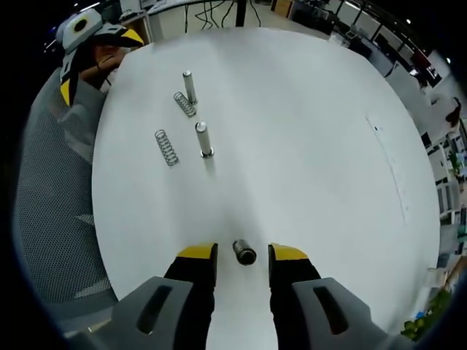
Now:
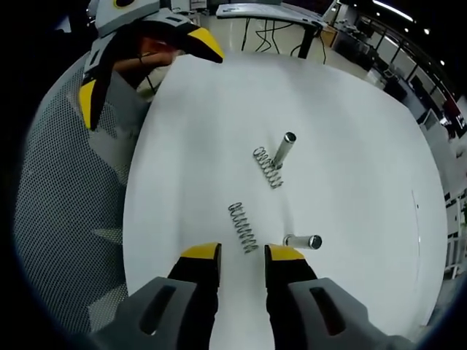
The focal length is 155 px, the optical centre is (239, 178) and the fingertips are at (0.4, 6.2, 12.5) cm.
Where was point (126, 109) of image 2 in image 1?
[91, 107]
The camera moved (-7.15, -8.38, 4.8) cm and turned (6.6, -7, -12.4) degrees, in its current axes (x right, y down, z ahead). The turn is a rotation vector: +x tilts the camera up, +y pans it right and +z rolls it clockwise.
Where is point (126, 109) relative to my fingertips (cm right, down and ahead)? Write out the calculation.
In image 1: (91, 107)
Lens distortion: too large to triangulate
Depth ≈ 18.8 cm
Right of the camera ≈ -18.9 cm
Down from the camera ≈ -11.6 cm
Offset = (right, down, depth) - fingertips = (-18.9, -11.6, 18.8) - (0.4, 6.2, 12.5) = (-19.3, -17.8, 6.3) cm
Between the fingers? no
